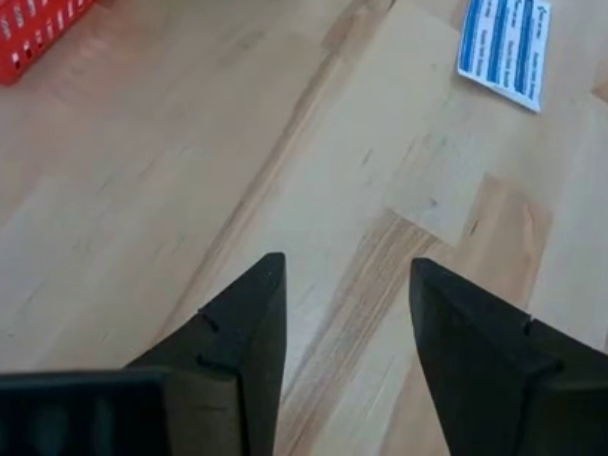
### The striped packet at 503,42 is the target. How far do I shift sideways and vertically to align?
Right 10.6 centimeters, up 4.2 centimeters

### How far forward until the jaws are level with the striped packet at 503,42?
20.9 centimeters

